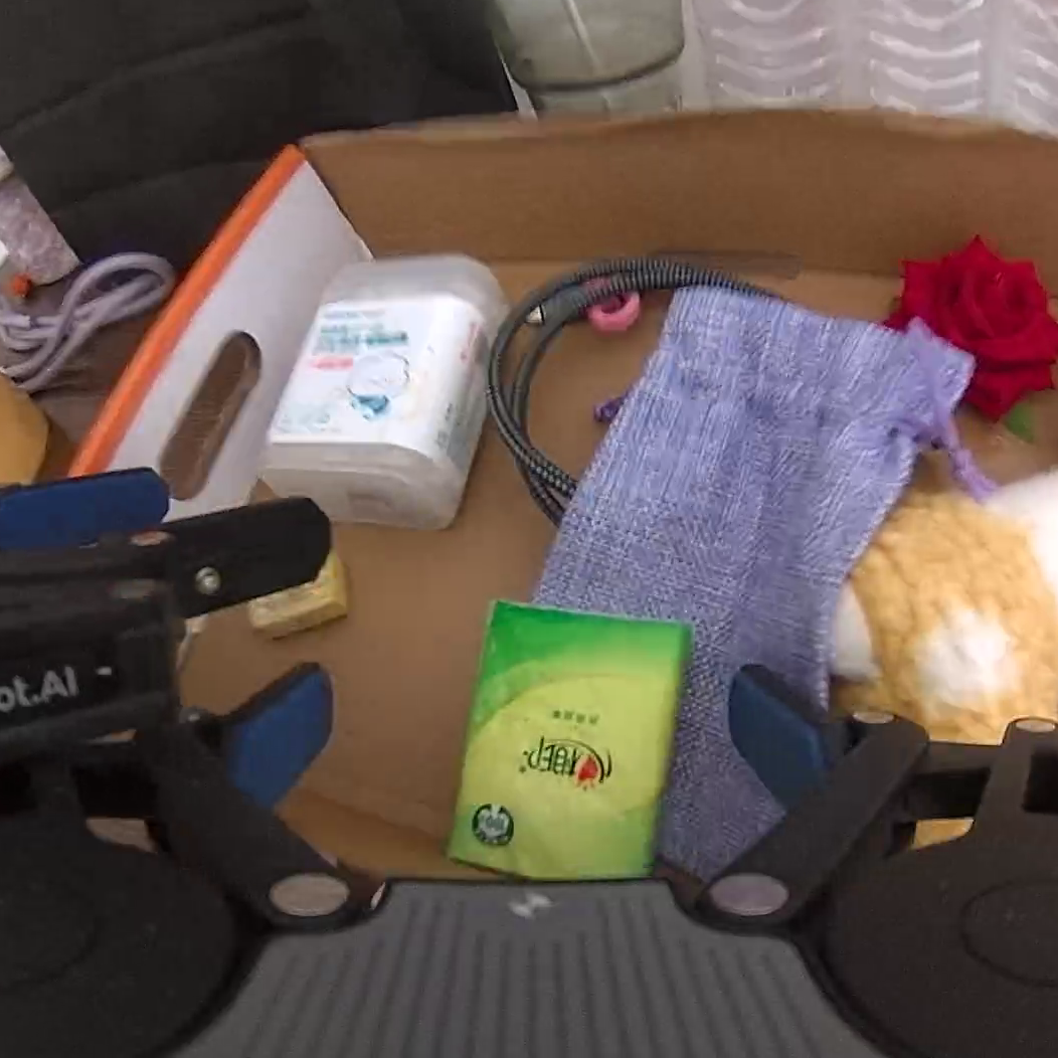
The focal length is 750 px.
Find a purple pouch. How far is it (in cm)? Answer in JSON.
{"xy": [762, 459], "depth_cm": 18.5}
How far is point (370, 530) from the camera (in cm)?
24.9
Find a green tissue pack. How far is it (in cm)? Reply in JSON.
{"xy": [571, 760], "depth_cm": 16.4}
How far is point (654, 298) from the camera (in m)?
0.260
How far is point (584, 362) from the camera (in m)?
0.259
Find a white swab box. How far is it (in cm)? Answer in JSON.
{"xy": [385, 393], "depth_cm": 22.1}
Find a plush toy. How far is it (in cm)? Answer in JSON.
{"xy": [1024, 589], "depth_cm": 12.9}
